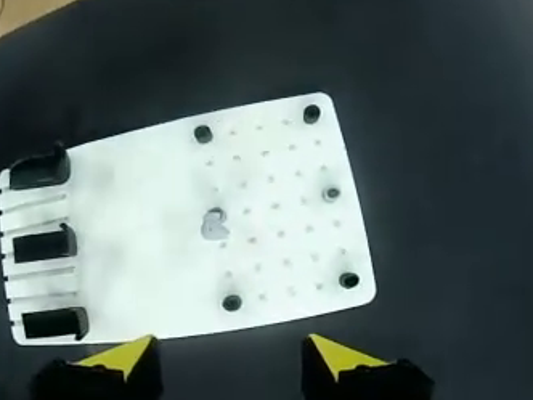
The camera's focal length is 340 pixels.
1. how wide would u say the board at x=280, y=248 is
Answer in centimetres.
15.9 centimetres
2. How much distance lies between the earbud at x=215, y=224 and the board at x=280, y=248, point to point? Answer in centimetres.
4.7 centimetres
